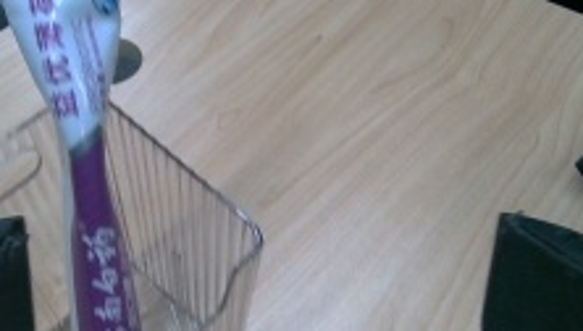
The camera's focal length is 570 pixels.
Tell me if the point at (366, 250) is nearer to the camera than 20 inches. yes
Between the point at (445, 64) and the point at (484, 245), which is at greater depth? Reply in plain English. The point at (445, 64) is the farther one.
what's the real distance the point at (445, 64) to the point at (366, 250)
Reply in plain English. About 6.3 inches apart.
Taking the point at (93, 206) as the closer one, how much farther is the point at (518, 35)? Reply in plain English. About 9.9 inches.
Tell me which of the point at (98, 56) and the point at (258, 43) sits nearer to the lens. Reply in plain English. The point at (98, 56) is in front.
